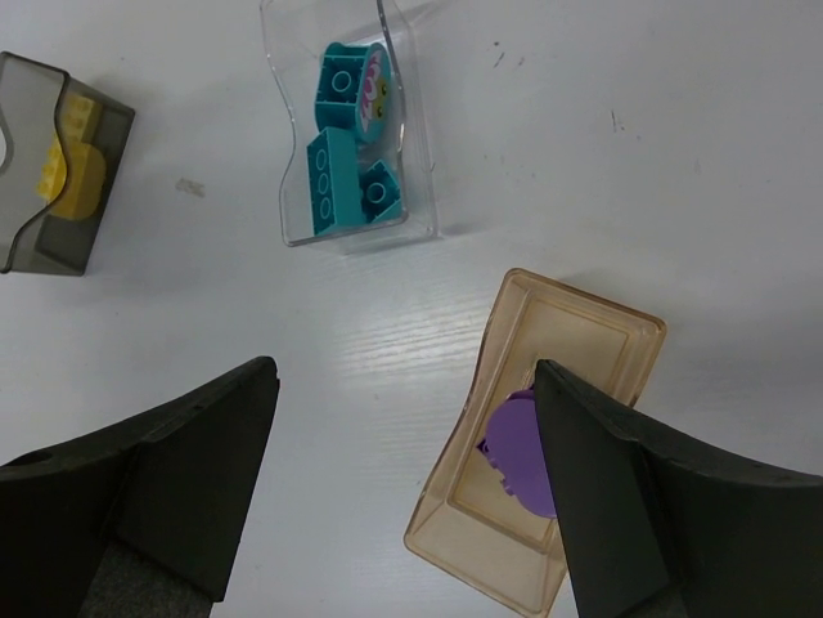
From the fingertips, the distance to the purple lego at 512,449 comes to 0.136 meters.
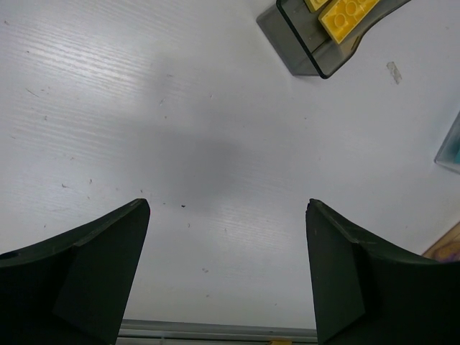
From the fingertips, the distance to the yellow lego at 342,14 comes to 0.246 meters.
